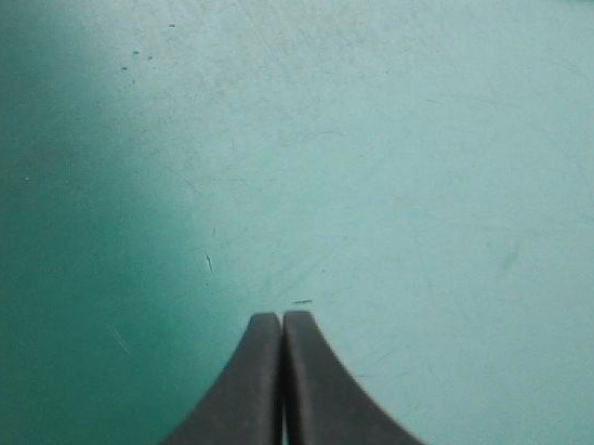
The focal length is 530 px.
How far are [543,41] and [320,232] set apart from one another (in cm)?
18.0

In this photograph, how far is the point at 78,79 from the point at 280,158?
0.434 ft

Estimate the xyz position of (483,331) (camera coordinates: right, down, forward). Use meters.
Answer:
(0.085, 0.050, 0.250)

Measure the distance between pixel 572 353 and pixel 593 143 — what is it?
11.5cm

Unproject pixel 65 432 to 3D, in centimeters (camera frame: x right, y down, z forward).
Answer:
(-10.0, 9.1, 23.2)

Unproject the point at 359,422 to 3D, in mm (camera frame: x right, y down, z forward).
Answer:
(9, 28, 75)

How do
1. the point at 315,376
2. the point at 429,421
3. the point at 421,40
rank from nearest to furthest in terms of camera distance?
the point at 315,376 < the point at 429,421 < the point at 421,40

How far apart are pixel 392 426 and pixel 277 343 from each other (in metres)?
0.030

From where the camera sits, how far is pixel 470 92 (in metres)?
0.306

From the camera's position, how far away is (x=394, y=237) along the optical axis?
0.886 ft

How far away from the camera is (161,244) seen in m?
0.269

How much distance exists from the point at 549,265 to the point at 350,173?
10.5 cm

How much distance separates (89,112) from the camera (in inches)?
11.93

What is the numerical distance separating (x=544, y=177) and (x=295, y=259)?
136 mm

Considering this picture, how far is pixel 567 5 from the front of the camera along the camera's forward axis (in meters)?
0.332

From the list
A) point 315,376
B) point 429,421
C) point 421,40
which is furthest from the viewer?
point 421,40

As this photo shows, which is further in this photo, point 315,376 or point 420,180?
point 420,180

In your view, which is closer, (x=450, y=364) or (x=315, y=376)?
(x=315, y=376)

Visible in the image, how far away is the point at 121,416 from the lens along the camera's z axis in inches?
9.27

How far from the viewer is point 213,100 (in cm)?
30.6

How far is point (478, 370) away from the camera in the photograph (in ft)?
0.797

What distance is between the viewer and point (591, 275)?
0.856ft
